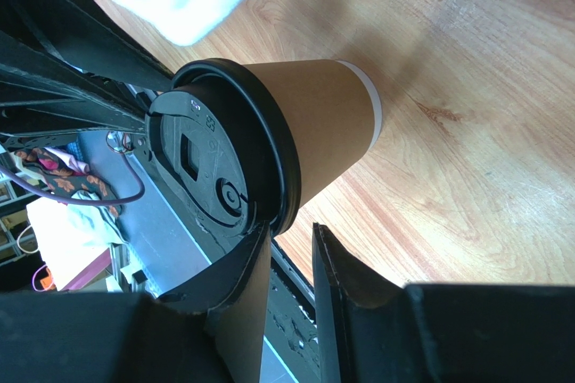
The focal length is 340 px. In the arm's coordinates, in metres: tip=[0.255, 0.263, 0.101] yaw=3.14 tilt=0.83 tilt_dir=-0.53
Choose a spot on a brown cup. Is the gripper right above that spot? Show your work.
Brown cup: pixel (325, 93)
Where the gripper would land: (393, 165)
Error right in the image ≈ -0.012 m
Error up in the image ≈ 0.050 m
Image right, in the arm's axes = (cos(yaw), sin(yaw)) = (cos(3.14), sin(3.14)) = (-1.000, 0.002)
Image up, in the arm's axes = (-sin(yaw), cos(yaw)) = (-0.002, -1.000)
Move = error right * image right + error up * image up = -0.012 * (-1.000, 0.002) + 0.050 * (-0.002, -1.000) = (0.012, -0.050) m
New position = tip + move = (0.255, 0.263) + (0.012, -0.050) = (0.267, 0.213) m
Distance to move = sqrt(0.012^2 + (-0.050)^2) = 0.051 m
Lined up (within 0.02 m)? 0.051 >= 0.02, so no
